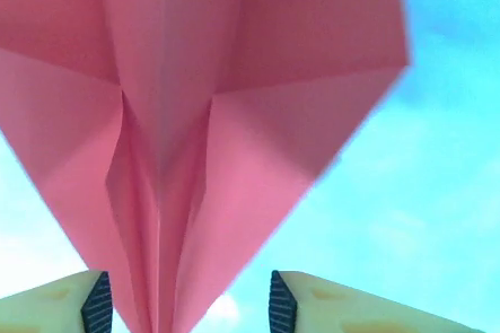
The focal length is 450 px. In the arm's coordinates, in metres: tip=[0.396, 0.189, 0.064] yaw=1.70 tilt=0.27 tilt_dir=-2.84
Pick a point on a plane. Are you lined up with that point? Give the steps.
Plane: pixel (166, 75)
Where the gripper would land: (196, 224)
Offset right in the picture ≈ -0.007 m
Offset up in the picture ≈ 0.043 m
Picture right, in the arm's axes = (cos(yaw), sin(yaw)) = (cos(1.70), sin(1.70)) = (-0.129, 0.992)
Picture up, in the arm's axes = (-sin(yaw), cos(yaw)) = (-0.992, -0.129)
Move = offset right × picture right + offset up × picture up = -0.007 × (-0.129, 0.992) + 0.043 × (-0.992, -0.129) = (-0.042, -0.012) m
Target = tip + move = (0.396, 0.189) + (-0.042, -0.012) = (0.354, 0.177) m
Distance to move = √((-0.042)² + (-0.012)²) = 0.044 m
Lined up (within 0.02 m)? 0.044 ≥ 0.02, so no
